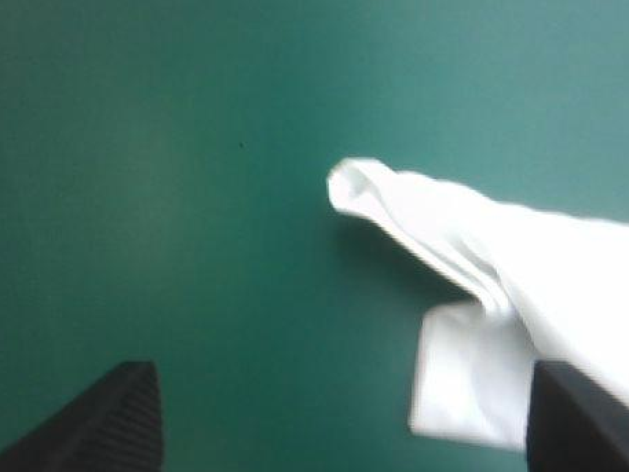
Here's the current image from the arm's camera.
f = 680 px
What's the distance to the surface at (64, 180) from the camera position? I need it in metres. approx. 0.347 m
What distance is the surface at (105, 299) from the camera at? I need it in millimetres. approx. 321 mm
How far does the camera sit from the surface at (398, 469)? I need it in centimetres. approx. 27.2 cm
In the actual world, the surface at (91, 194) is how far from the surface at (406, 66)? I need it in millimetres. approx. 168 mm
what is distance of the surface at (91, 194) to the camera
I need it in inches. approx. 13.4 in
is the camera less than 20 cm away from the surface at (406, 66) nope
